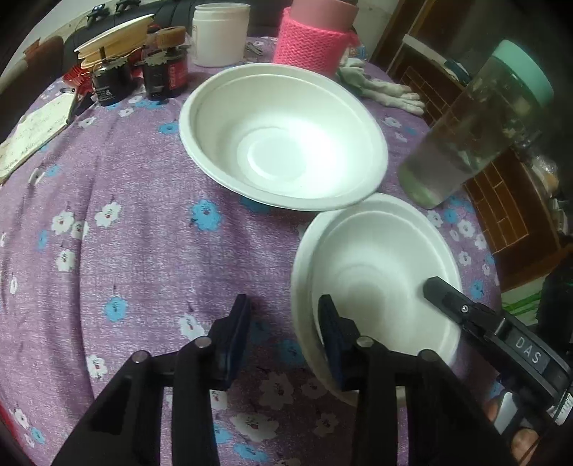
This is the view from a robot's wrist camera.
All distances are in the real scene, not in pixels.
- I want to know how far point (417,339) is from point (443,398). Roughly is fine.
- I get 10 cm.
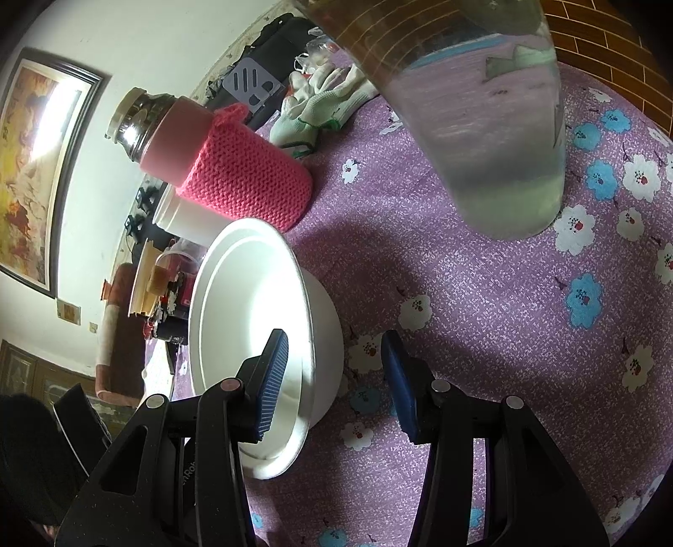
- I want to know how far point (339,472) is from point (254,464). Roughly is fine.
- I get 5 cm.
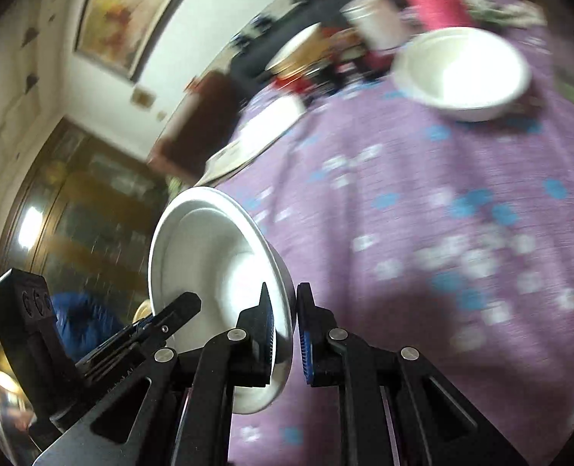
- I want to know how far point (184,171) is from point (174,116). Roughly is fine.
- I get 44 cm.
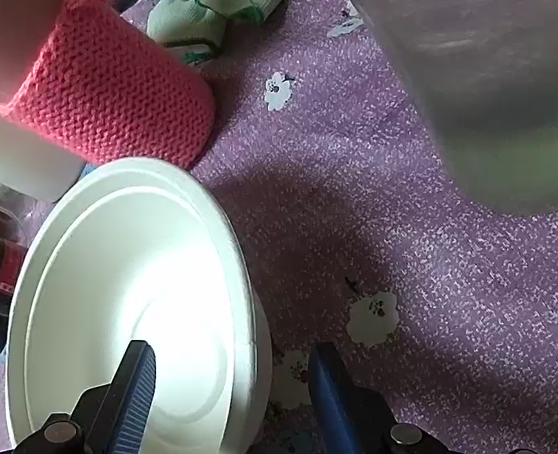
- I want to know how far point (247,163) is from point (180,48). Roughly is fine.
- I get 11 cm.
